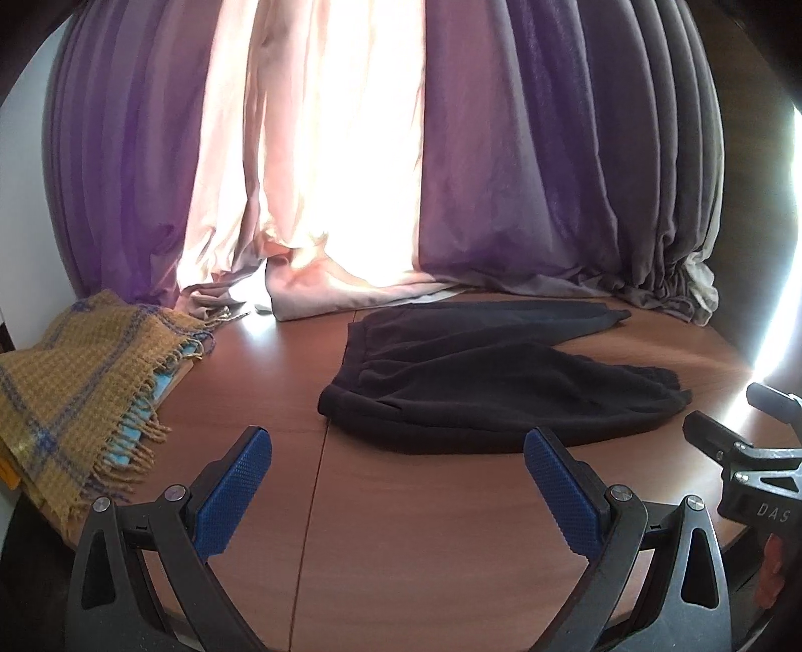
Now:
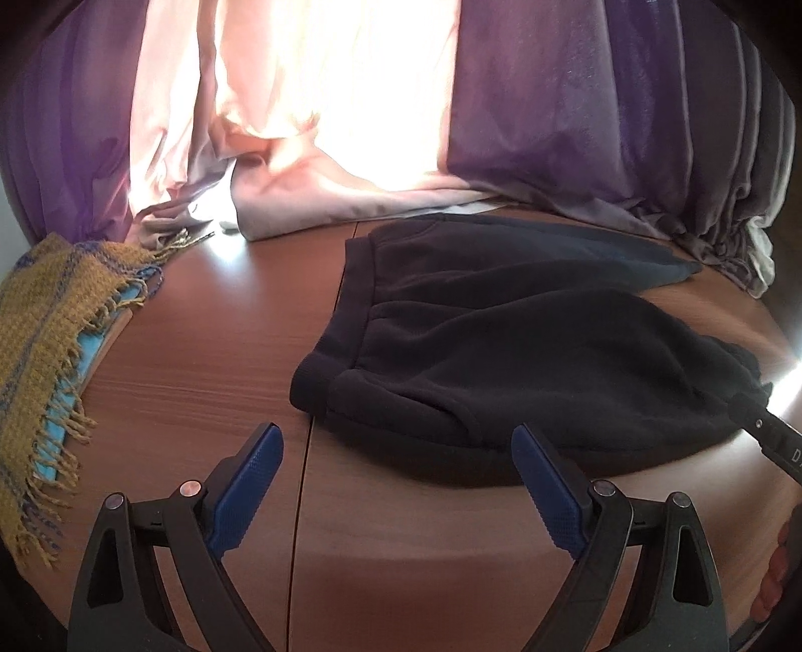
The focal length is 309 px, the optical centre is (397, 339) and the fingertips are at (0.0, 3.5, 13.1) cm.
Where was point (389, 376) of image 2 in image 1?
[371, 396]
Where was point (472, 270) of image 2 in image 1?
[426, 339]
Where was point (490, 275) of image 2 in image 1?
[438, 341]
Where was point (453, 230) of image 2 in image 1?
[417, 315]
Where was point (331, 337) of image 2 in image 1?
[340, 377]
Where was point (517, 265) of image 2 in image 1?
[457, 333]
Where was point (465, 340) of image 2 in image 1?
[416, 378]
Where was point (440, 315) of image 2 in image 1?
[402, 365]
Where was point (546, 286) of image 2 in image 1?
[475, 345]
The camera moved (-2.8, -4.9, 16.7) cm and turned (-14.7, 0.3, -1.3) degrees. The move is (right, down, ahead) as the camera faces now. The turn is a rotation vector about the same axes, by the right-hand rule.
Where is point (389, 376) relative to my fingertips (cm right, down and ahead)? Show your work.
In image 1: (371, 396)
Lens distortion: small
Corrected for the turn = (371, 396) rotated by (14.7, -0.3, 1.3) degrees = (369, 315)
Disparity in y = 315 − 376 = -61 px
Pixels from centre = 315 − 339 = -24 px
Depth = (focal length × move down − pixels from centre × move ahead) ÷ disparity = (309 × (-4.9) − (-24) × 16.7) ÷ (-61) = (-1514.1 − (-400.8)) ÷ (-61) = -1113.3 ÷ (-61) = 18.3 cm
Right of the camera = (x − centre x) × depth ÷ focal length = (389 − 397) × 18.3 ÷ 309 = -0.5 cm
Down from the camera = (y − centre y) × depth ÷ focal length = (376 − 339) × 18.3 ÷ 309 = 2.2 cm
From the fingertips = (right, down, depth) − fingertips = (-0.5, 2.2, 18.3) − (0.0, 3.5, 13.1) = (-0.5, -1.3, 5.2) cm
Between the fingers? no
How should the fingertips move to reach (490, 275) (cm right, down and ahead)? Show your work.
In image 1: (438, 341)
Lens distortion: too large to triangulate
Depth ≈ 24.9 cm
Right of the camera ≈ 7.8 cm
Down from the camera ≈ -5.4 cm
From the fingertips = (right, down, depth) − fingertips = (7.8, -5.4, 24.9) − (0.0, 3.5, 13.1) = (7.8, -8.9, 11.8) cm
Between the fingers? no
